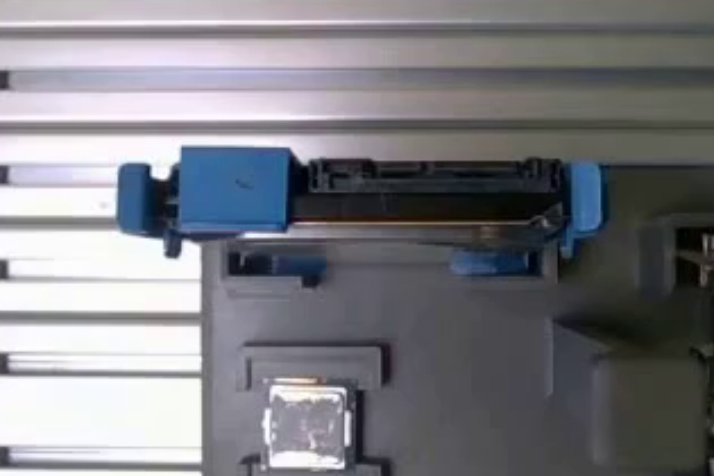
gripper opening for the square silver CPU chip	3.5 centimetres
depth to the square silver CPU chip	35.3 centimetres
